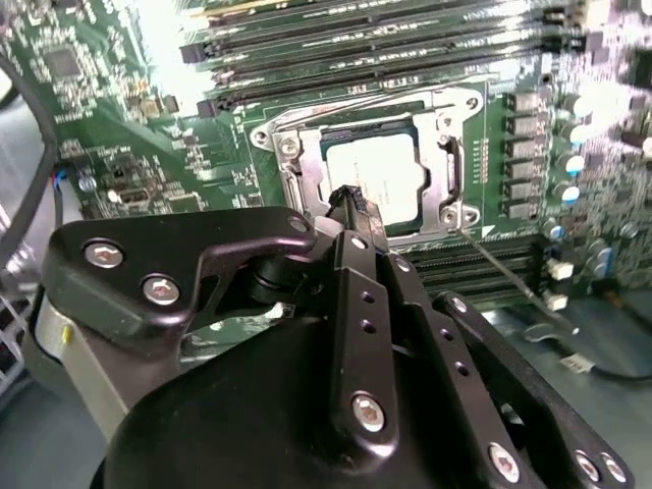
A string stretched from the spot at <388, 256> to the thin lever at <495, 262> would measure 0.109 metres.
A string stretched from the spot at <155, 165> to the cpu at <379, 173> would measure 0.106 metres.
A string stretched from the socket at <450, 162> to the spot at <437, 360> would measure 0.119 metres.
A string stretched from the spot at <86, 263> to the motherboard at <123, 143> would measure 0.136 metres.
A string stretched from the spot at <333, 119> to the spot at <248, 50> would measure 0.045 metres.
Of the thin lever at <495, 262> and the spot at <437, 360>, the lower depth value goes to the spot at <437, 360>.
